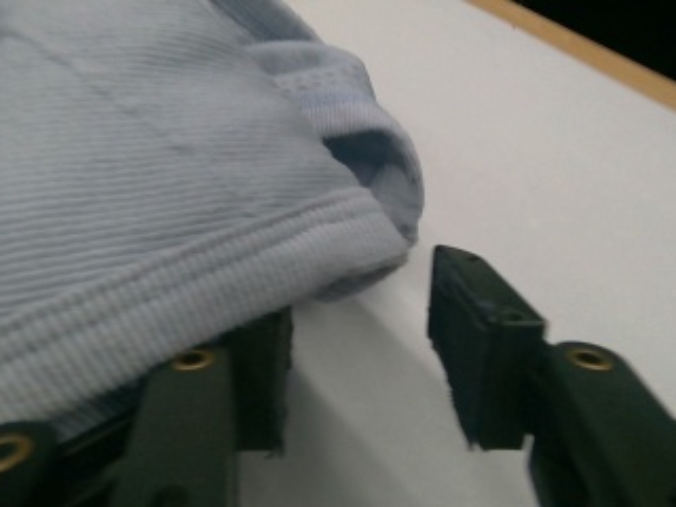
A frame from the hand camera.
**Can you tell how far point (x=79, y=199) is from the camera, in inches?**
2.7

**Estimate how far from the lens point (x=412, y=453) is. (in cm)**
12.9

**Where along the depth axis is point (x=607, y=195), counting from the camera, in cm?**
22.1

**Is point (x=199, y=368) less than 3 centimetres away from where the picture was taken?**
no

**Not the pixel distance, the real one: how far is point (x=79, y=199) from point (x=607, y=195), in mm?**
227

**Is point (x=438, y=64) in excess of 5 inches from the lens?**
yes

